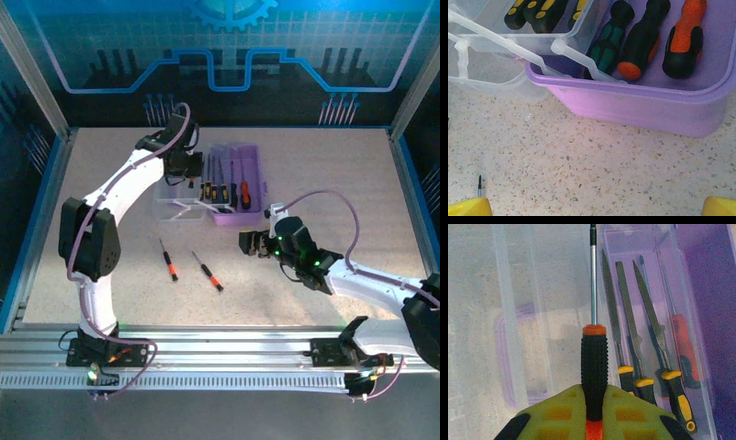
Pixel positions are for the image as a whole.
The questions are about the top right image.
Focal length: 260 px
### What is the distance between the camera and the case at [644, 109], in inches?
Around 7 in.

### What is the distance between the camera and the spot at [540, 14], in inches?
Around 8 in.

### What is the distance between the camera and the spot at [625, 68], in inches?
Around 9 in.

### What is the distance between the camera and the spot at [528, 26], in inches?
Around 9 in.

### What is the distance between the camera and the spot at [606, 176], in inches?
Around 8 in.

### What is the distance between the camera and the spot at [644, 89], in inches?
Around 6 in.

